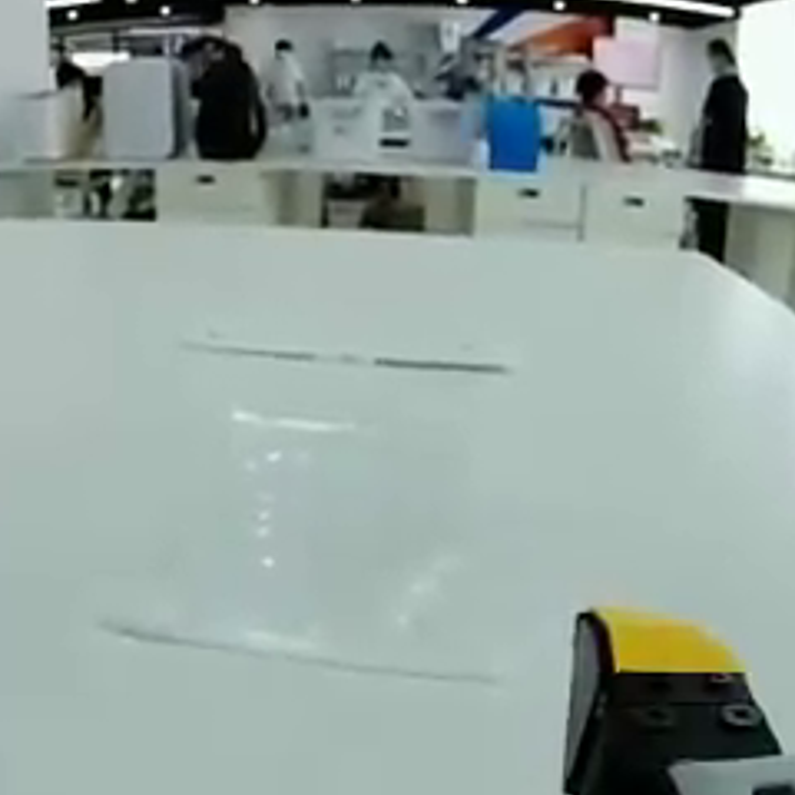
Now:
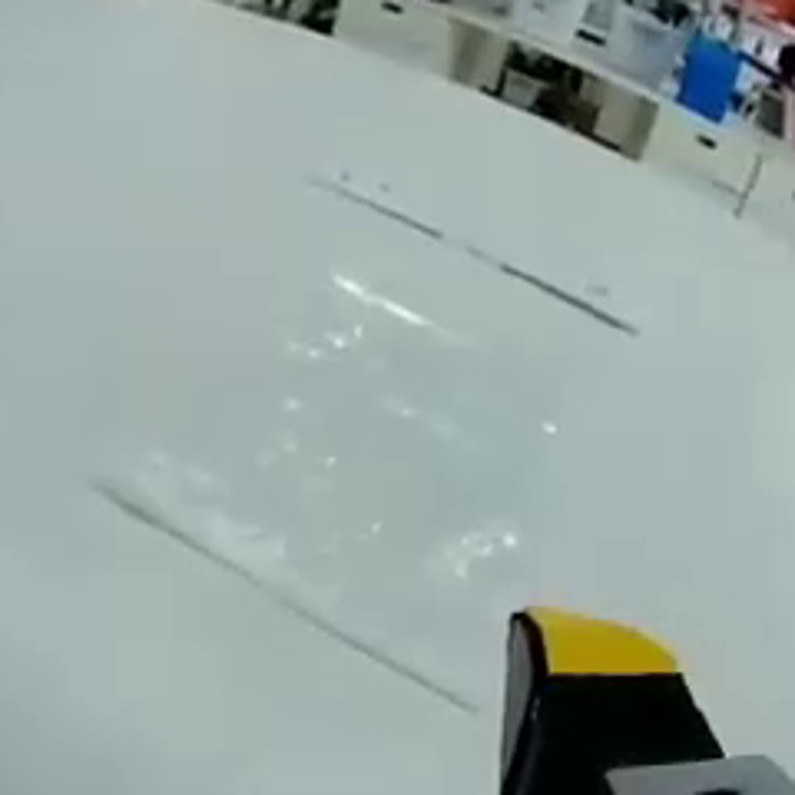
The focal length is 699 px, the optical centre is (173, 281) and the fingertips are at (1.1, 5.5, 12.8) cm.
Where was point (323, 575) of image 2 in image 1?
[312, 631]
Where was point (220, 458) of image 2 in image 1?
[191, 575]
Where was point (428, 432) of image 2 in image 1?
[362, 505]
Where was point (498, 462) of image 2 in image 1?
[431, 507]
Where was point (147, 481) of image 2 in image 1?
[136, 609]
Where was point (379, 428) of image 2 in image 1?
[316, 514]
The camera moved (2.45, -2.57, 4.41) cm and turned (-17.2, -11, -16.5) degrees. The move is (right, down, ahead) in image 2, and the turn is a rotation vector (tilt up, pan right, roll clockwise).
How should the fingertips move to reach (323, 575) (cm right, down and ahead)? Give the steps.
Same point in image 1: (312, 631)
Lens distortion: too large to triangulate
Depth by eye ≈ 24.6 cm
Right of the camera ≈ 5.7 cm
Down from the camera ≈ 11.2 cm
From the fingertips = (right, down, depth) - fingertips = (5.7, 11.2, 24.6) - (1.1, 5.5, 12.8) = (4.6, 5.7, 11.8) cm
Between the fingers? no
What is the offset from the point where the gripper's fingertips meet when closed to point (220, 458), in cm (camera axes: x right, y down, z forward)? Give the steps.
Same point in image 1: (191, 575)
Lens distortion: too large to triangulate
Depth by eye ≈ 29.2 cm
Right of the camera ≈ 2.0 cm
Down from the camera ≈ 7.6 cm
From the fingertips = (right, down, depth) - fingertips = (2.0, 7.6, 29.2) - (1.1, 5.5, 12.8) = (0.9, 2.1, 16.4) cm
Between the fingers? no
